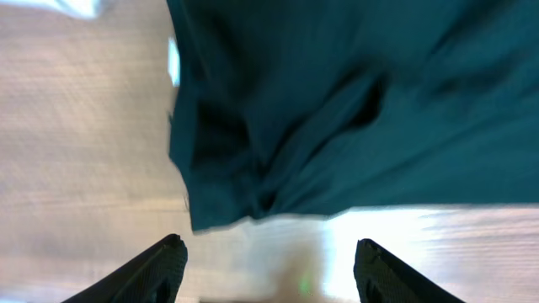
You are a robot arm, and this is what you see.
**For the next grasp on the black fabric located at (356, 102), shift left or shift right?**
Relative to the end effector, the black fabric located at (356, 102) falls on the right.

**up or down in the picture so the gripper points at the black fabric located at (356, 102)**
In the wrist camera image, pointing straight at the black fabric located at (356, 102) requires the gripper to move up.

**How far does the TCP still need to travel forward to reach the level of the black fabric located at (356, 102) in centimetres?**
Measured along the approach axis, the fingertips are short of the black fabric located at (356, 102) by 13.8cm.

